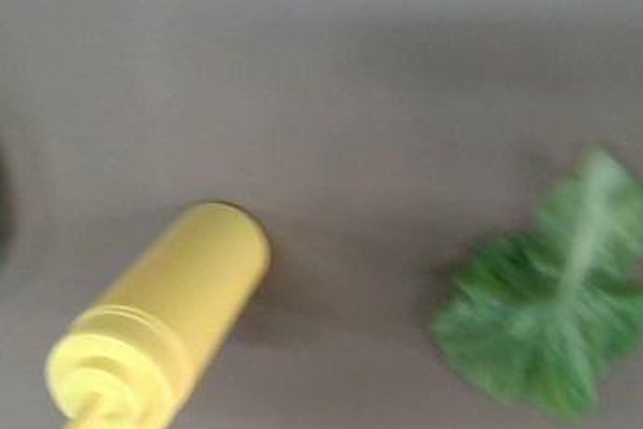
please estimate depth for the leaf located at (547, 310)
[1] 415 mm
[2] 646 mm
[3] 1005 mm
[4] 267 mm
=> 1
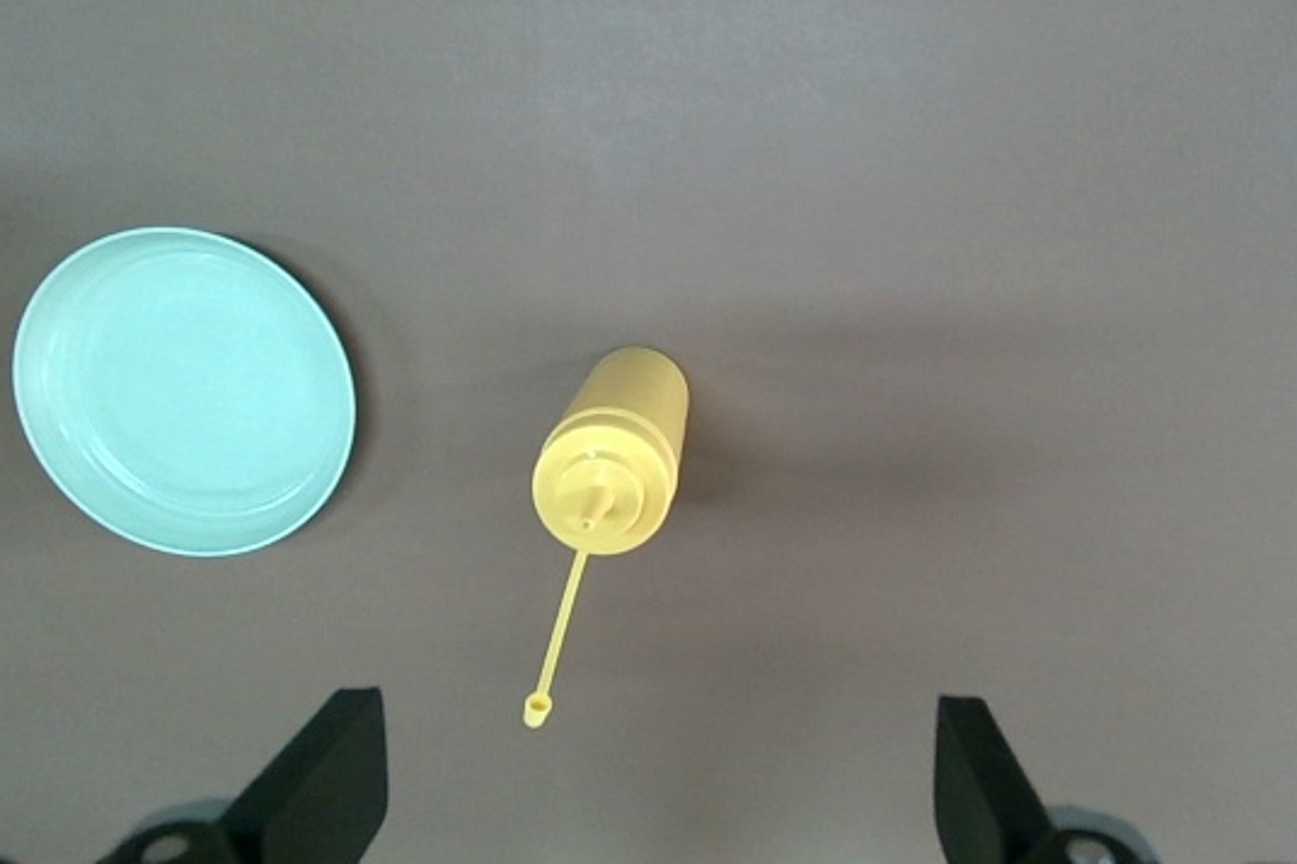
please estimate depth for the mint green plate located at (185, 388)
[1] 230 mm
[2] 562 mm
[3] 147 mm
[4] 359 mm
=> 2
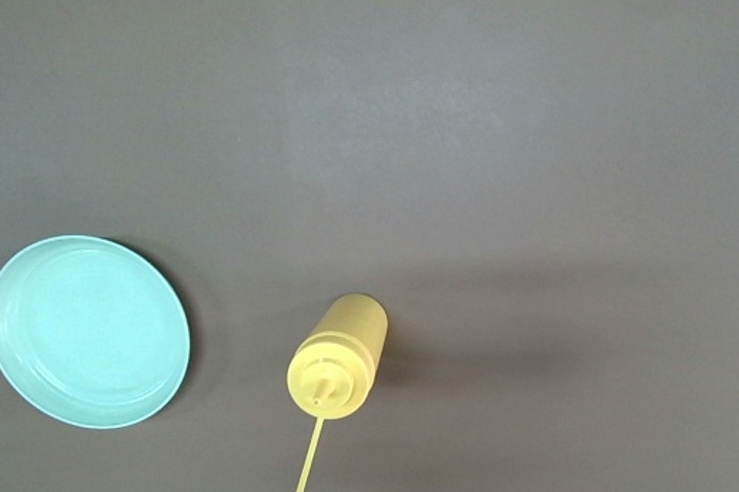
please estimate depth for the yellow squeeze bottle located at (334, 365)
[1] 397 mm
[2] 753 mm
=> 1
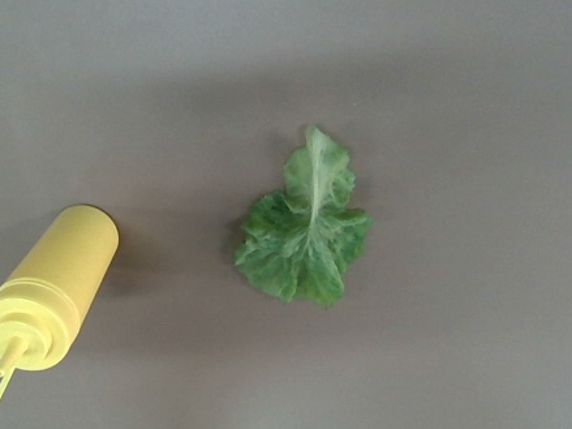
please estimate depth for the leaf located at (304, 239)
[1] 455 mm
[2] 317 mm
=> 1
